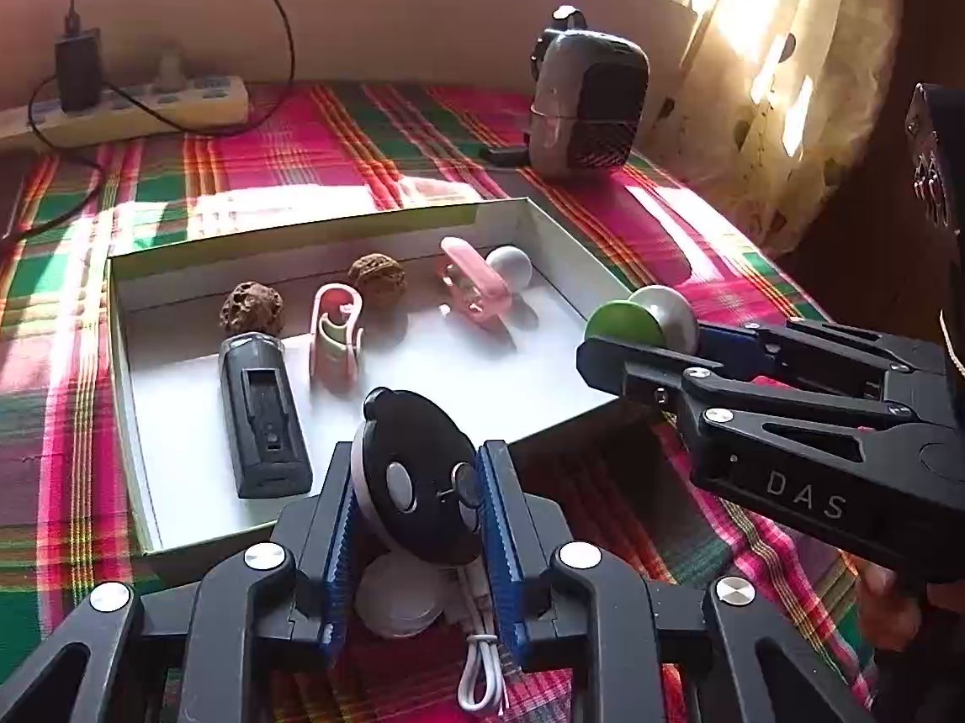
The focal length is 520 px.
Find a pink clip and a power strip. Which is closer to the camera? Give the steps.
Pink clip: at (481, 294), depth ≈ 25.7 cm
Power strip: at (209, 101), depth ≈ 38.4 cm
Comparison: 25.7 < 38.4
Closer to the camera: pink clip
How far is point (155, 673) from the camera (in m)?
0.059
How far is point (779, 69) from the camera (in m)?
0.590
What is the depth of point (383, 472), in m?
0.098
